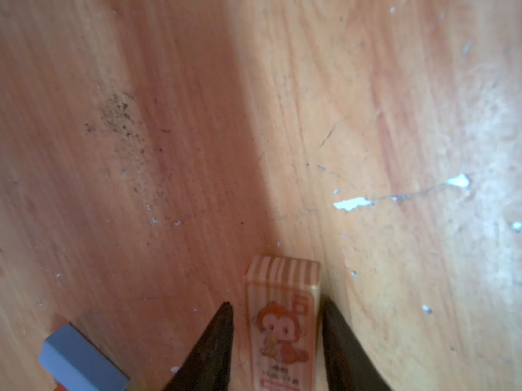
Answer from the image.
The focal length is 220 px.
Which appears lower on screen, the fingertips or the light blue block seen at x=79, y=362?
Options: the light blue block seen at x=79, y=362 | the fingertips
the light blue block seen at x=79, y=362

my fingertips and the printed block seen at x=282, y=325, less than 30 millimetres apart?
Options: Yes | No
Yes

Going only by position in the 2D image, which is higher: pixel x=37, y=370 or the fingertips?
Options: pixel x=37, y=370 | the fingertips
the fingertips

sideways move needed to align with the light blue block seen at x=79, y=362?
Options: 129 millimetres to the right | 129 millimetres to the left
129 millimetres to the left

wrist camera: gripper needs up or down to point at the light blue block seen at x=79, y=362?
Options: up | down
down

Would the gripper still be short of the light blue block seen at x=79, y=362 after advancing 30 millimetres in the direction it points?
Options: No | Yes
No

